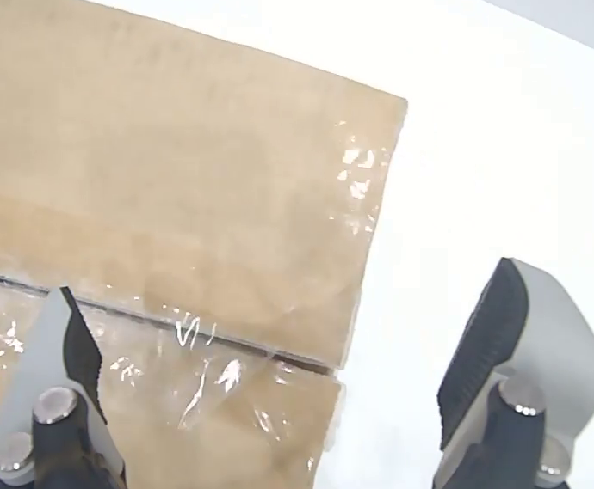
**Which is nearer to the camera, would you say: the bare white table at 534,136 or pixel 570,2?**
the bare white table at 534,136

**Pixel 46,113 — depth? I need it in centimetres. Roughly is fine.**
about 17 centimetres

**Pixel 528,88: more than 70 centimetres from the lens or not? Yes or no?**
no

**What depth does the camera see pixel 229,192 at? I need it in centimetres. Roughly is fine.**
about 17 centimetres

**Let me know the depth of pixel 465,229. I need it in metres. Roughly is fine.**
about 0.35 metres

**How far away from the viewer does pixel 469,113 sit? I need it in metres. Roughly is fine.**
about 0.35 metres

